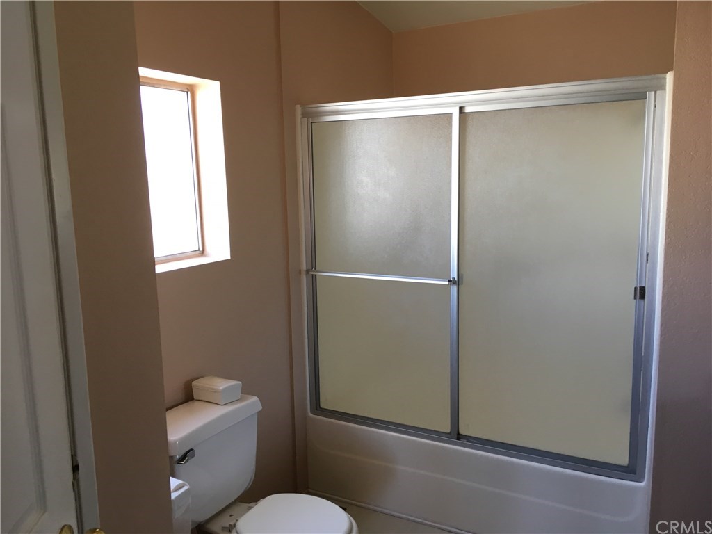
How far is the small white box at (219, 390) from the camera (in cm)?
219.6
